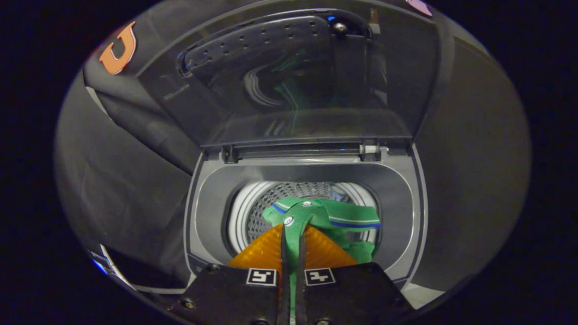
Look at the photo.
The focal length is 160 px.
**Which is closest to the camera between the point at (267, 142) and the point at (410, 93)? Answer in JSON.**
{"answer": "point at (410, 93)"}

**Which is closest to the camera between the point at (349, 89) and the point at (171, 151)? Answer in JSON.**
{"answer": "point at (349, 89)"}

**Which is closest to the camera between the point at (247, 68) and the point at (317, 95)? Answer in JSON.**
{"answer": "point at (247, 68)"}

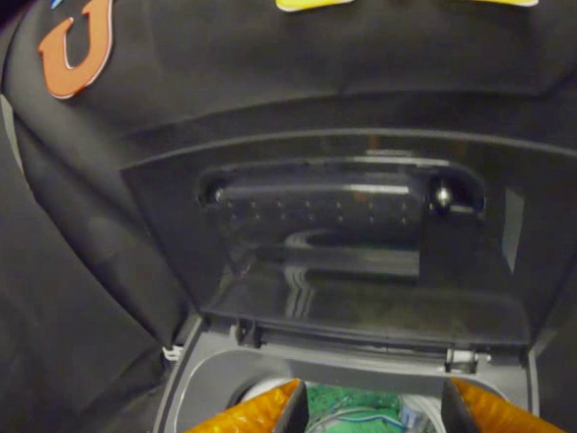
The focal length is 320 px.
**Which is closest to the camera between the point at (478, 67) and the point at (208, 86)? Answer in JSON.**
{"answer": "point at (478, 67)"}

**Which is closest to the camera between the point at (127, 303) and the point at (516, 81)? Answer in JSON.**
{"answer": "point at (516, 81)"}

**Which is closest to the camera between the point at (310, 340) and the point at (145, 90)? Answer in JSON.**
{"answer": "point at (310, 340)"}

